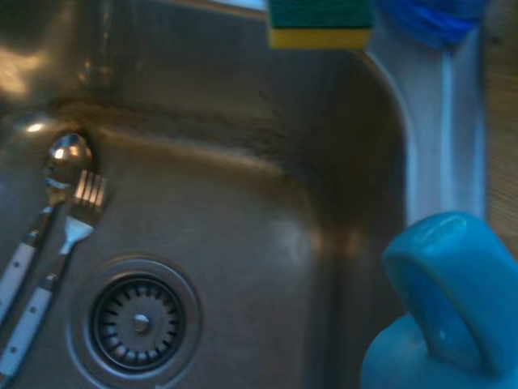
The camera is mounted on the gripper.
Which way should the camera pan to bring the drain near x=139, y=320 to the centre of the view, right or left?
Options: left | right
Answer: left
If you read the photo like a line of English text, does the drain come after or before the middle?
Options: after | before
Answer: before
